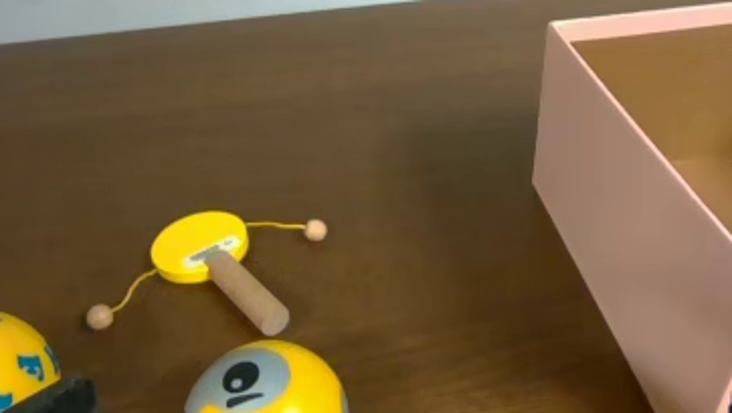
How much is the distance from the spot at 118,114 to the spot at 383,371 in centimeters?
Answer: Approx. 29.8 cm
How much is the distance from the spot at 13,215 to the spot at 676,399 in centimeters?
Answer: Approx. 36.5 cm
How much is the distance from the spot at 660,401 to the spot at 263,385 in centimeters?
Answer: Approx. 15.6 cm
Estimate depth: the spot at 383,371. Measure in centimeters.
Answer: Approx. 29.3 cm
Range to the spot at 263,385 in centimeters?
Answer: Approx. 22.4 cm
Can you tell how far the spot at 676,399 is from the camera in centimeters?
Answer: Approx. 24.2 cm
